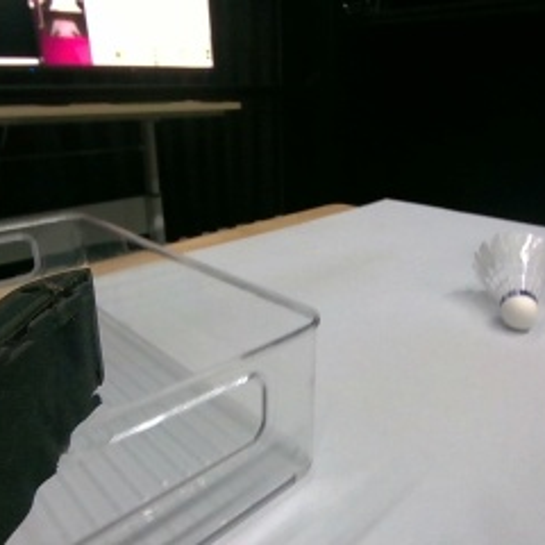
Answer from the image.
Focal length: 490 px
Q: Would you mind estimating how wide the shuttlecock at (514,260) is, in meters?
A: Just about 0.054 meters.
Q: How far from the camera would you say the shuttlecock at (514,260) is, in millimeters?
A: Looks like 387 millimeters.
